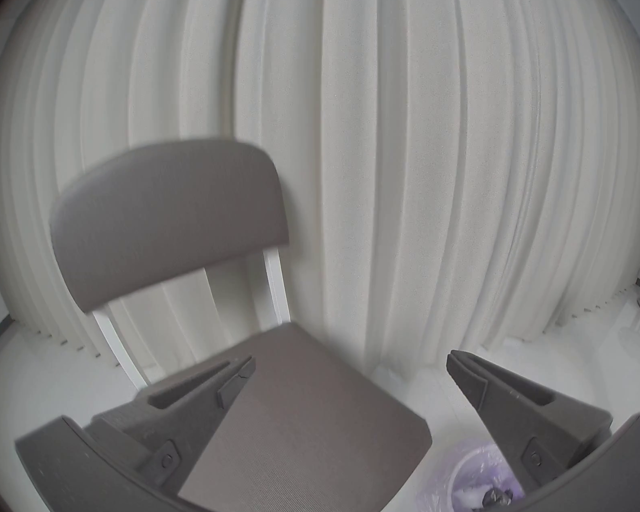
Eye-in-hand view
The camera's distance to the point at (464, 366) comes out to 0.067 m.
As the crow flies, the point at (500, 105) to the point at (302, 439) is 0.805 m.
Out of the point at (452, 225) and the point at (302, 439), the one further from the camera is the point at (452, 225).
